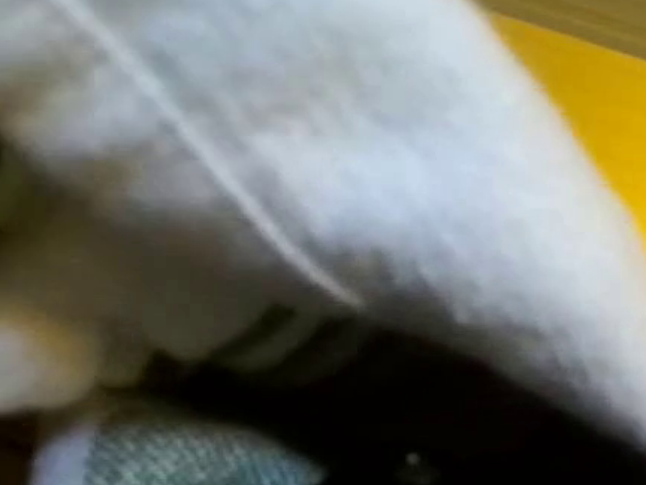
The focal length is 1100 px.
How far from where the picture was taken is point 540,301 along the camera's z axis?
0.320 ft

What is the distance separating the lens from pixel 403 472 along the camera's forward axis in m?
0.117

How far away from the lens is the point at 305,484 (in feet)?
0.408

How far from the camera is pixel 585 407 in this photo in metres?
0.105
